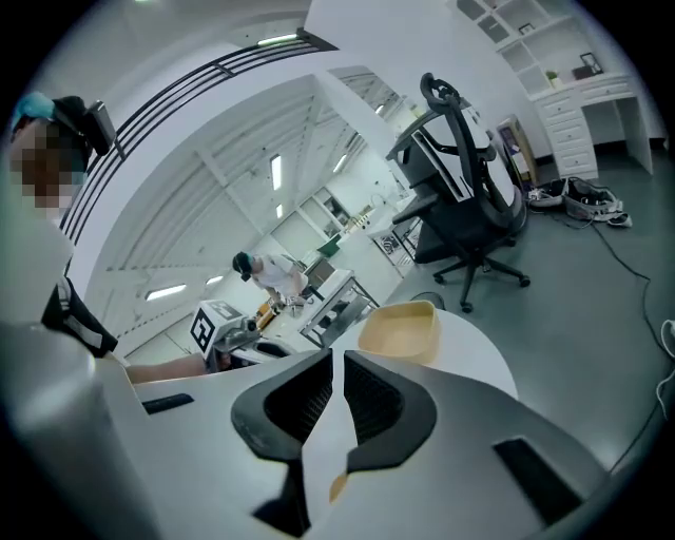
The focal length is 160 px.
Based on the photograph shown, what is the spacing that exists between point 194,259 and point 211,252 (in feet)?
1.834

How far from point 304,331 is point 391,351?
3.627 feet

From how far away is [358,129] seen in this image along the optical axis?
1428 millimetres

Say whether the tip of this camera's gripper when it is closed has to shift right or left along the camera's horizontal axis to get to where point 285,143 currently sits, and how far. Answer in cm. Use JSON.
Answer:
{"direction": "left", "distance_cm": 97.3}

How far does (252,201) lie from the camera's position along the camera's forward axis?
10.799 feet

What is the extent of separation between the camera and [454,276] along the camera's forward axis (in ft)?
3.481

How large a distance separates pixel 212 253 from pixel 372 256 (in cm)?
393.4

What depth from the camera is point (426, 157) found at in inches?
34.49

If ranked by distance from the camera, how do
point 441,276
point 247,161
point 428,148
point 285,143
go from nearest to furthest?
point 428,148 → point 441,276 → point 247,161 → point 285,143

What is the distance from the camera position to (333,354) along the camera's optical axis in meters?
0.436

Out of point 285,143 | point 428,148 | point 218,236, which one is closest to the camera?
point 428,148

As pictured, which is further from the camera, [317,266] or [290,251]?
[290,251]

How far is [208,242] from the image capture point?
9.457ft

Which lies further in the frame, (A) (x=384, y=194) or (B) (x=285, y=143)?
(A) (x=384, y=194)

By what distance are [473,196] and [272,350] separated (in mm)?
1327

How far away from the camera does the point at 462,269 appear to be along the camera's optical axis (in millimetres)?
1039

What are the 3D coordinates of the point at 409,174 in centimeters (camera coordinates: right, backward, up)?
(54.7, -105.9, 76.9)

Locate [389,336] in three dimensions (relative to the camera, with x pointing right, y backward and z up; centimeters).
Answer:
(11.4, -33.5, -14.0)

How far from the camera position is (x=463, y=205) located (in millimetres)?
822

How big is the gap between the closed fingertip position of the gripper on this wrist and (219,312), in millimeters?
216

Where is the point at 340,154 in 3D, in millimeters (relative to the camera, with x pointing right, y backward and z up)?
(47, -4707, 4077)

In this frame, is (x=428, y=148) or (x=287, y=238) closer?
(x=428, y=148)

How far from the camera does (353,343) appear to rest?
412mm

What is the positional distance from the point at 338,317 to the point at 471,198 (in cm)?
154.5

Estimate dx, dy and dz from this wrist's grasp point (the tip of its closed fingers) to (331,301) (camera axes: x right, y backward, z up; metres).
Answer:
(-0.053, -1.244, -0.177)

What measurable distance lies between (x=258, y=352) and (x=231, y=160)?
2.694 metres

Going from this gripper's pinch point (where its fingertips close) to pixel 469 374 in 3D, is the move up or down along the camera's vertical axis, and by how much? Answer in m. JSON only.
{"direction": "down", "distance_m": 0.085}
